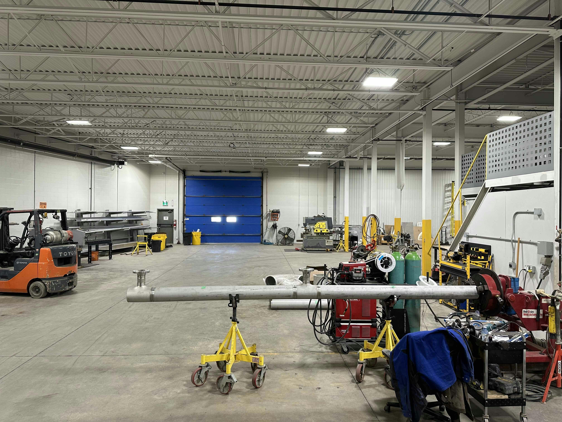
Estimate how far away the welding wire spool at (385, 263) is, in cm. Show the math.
Endpoints: (374, 262), (395, 262)
Actual size ≈ 30.6 cm
Apparent size = 395 − 374 = 21 px
Focal length ≈ 330 px
Depth = focal length × actual size / apparent size = 330 × 30.6 / 21 = 480.9 cm
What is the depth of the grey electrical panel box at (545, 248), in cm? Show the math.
Endpoints: (537, 248), (553, 248)
Actual size ≈ 24.6 cm
Apparent size = 553 − 537 = 16 px
Depth = focal length × actual size / apparent size = 330 × 24.6 / 16 = 507.4 cm
